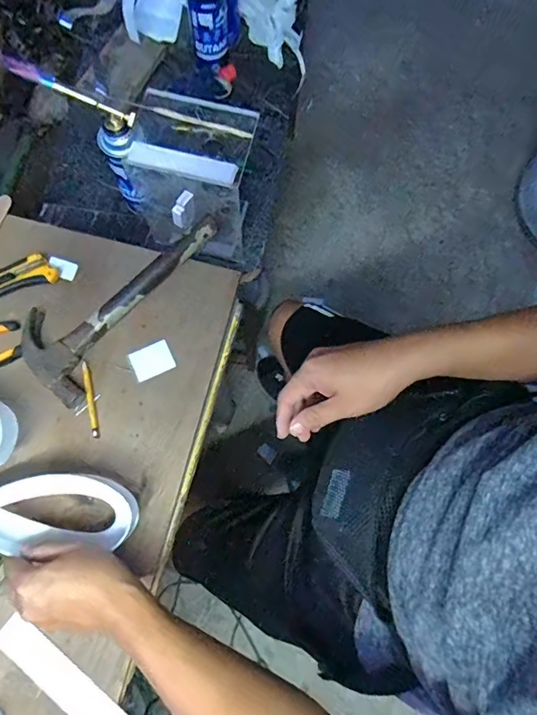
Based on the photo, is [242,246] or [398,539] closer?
[398,539]

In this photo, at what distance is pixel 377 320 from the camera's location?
5.027 ft

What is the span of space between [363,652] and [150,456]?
1.021ft

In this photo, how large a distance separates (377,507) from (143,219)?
614 mm

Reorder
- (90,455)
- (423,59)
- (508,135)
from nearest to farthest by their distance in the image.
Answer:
(90,455) → (423,59) → (508,135)

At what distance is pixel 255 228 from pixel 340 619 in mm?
631

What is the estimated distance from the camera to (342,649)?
1.553 ft

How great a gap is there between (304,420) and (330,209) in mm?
1142

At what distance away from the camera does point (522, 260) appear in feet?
4.857

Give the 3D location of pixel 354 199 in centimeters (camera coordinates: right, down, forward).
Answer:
(26.3, -48.1, 147.7)

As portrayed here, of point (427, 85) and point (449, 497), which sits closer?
point (449, 497)

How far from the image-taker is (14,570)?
1.394ft

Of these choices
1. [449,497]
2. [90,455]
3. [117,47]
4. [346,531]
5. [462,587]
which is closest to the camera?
[462,587]

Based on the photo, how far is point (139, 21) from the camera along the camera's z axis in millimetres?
890

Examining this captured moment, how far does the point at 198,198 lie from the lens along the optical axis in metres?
0.644

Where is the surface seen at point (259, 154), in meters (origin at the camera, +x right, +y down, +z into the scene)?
(-0.017, -0.361, 0.856)

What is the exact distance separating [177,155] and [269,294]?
68.5cm

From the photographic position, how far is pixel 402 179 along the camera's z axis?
1451 millimetres

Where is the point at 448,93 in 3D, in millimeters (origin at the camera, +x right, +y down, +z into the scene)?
(515, -757, 1406)

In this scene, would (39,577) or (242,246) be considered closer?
(39,577)

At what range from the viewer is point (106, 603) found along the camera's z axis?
39.7 centimetres

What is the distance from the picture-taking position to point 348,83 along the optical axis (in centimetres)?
145.7

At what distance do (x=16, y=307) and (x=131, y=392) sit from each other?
184 mm
